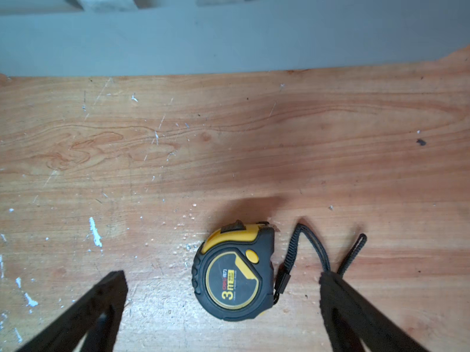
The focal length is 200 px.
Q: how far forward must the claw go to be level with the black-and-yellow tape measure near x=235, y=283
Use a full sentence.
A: The black-and-yellow tape measure near x=235, y=283 lies ahead of the gripper tips, along the gripper axis, by 32 mm.
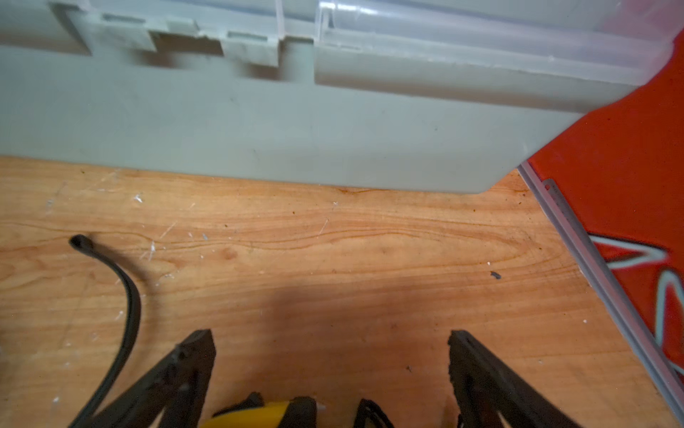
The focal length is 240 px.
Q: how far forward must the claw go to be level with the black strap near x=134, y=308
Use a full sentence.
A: The black strap near x=134, y=308 lies ahead of the gripper tips, along the gripper axis, by 30 mm.
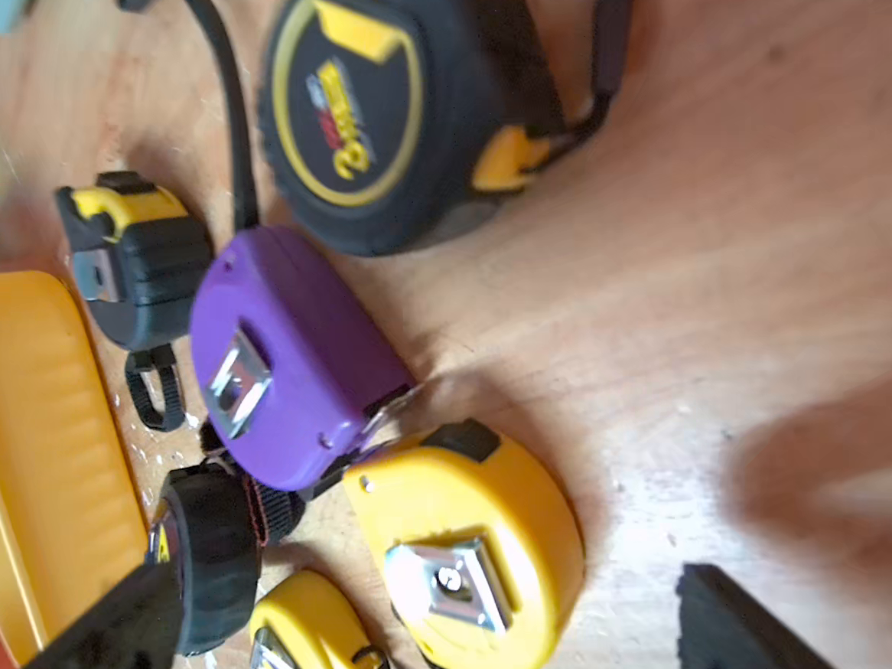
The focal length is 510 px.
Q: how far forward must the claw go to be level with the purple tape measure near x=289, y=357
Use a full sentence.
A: The purple tape measure near x=289, y=357 lies ahead of the gripper tips, along the gripper axis, by 58 mm.
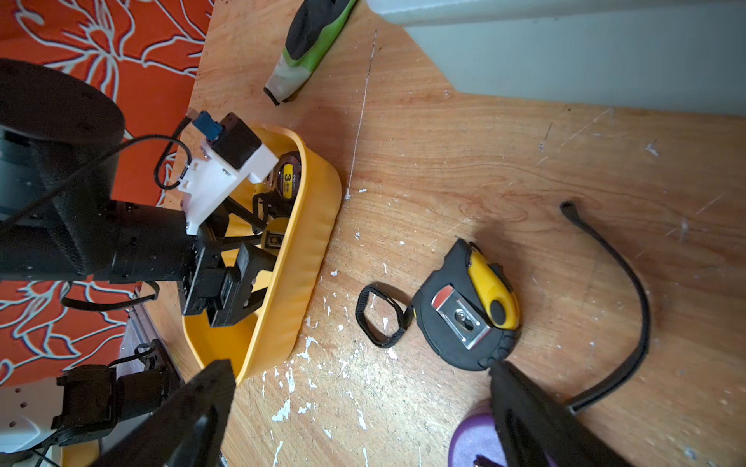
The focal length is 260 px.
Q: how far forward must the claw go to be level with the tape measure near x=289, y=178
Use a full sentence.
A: The tape measure near x=289, y=178 lies ahead of the gripper tips, along the gripper axis, by 206 mm.
